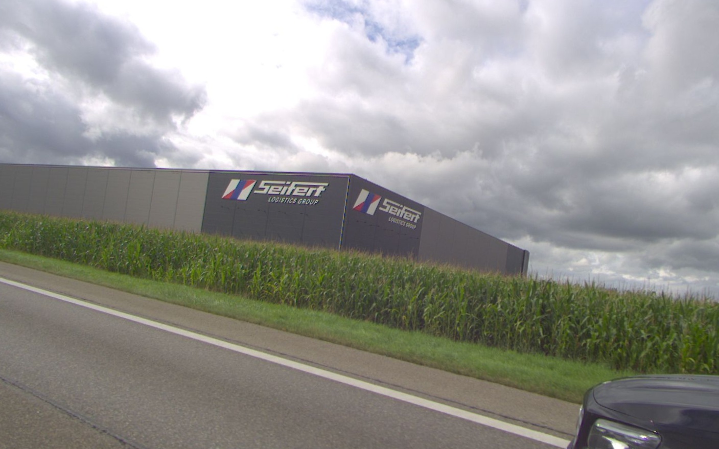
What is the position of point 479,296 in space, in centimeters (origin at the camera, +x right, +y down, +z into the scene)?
(326, 186, 1347)

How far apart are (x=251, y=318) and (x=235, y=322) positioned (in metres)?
0.60

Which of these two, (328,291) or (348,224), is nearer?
(328,291)

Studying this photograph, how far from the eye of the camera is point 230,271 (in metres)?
17.4

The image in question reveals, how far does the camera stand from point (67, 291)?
11706 mm

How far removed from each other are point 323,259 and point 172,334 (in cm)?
931

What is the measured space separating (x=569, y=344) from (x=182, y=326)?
8374 mm

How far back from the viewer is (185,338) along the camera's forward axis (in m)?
7.77

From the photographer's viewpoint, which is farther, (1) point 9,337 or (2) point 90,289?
(2) point 90,289

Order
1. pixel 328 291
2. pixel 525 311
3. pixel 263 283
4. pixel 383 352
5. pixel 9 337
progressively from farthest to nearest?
1. pixel 263 283
2. pixel 328 291
3. pixel 525 311
4. pixel 383 352
5. pixel 9 337

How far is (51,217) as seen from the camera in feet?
97.6

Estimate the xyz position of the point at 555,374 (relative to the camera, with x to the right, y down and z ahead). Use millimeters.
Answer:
(3335, 2446, 8223)

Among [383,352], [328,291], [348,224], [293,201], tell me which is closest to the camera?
[383,352]

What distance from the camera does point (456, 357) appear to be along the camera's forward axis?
8.62 m

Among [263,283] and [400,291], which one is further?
[263,283]

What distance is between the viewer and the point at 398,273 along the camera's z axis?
54.3 ft

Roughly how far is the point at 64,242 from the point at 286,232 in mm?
54917

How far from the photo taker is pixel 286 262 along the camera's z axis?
17226 millimetres

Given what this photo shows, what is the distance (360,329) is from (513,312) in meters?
4.35

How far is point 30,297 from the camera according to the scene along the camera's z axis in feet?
33.1

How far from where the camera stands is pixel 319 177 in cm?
7672

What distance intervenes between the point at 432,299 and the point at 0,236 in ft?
81.2

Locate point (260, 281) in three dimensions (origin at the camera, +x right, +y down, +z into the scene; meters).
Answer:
(-3.26, 1.83, 16.98)
